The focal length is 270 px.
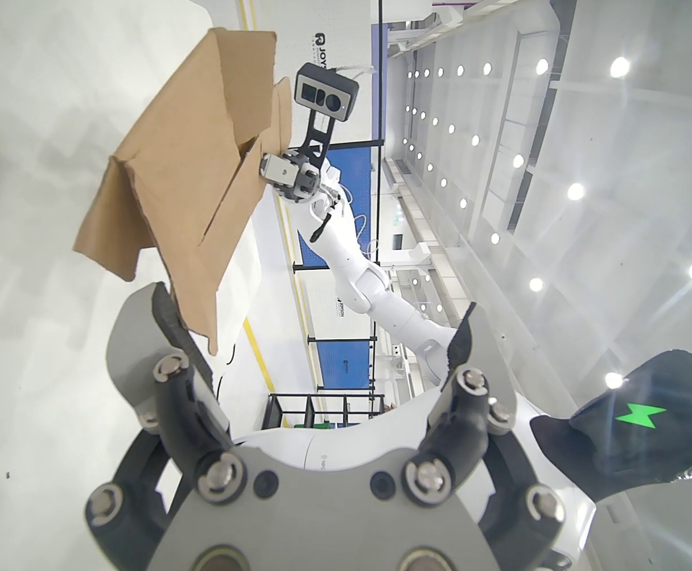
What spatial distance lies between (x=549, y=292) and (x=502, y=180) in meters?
2.003

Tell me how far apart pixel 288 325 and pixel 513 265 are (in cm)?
372.7

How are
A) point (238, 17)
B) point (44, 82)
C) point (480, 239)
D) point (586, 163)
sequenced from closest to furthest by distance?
1. point (44, 82)
2. point (238, 17)
3. point (586, 163)
4. point (480, 239)

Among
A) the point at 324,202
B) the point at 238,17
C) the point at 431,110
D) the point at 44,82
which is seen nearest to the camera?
the point at 44,82

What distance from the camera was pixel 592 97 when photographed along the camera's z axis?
3.206 metres

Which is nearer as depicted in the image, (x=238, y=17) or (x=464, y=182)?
(x=238, y=17)

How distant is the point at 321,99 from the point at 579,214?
4414mm

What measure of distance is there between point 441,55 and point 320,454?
25.105 feet

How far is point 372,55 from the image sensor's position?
7.954 feet

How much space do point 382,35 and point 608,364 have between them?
13.924 feet

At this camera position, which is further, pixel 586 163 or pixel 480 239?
pixel 480 239

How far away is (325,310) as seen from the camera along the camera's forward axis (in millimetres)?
4010

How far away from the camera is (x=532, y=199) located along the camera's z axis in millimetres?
4144

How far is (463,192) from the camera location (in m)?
5.553

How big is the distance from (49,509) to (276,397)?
263.3cm

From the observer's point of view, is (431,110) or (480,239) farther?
(431,110)

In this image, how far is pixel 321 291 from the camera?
3.894 m

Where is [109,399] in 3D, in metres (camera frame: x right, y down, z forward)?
(-0.248, 0.120, 0.257)

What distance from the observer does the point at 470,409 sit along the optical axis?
75 mm

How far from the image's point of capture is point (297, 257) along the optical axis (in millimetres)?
3659

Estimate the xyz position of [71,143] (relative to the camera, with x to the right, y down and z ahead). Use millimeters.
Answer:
(-251, -132, 220)

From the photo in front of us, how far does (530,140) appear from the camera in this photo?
13.487ft

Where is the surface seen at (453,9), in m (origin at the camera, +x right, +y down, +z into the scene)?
(1.707, -4.334, 4.159)
